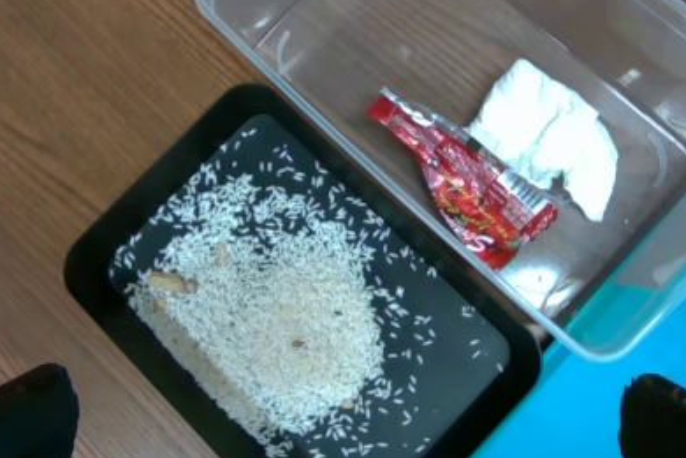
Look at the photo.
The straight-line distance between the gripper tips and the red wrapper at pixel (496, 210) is 0.284 m.
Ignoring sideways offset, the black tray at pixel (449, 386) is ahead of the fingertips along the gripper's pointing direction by 0.218 m.
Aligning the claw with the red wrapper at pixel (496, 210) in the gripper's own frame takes 0.092 m to the right and 0.095 m down.
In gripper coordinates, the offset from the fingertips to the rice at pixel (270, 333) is 0.057 m to the left, 0.187 m down and 0.243 m forward.
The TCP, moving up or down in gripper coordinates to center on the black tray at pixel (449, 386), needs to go 0.212 m down.
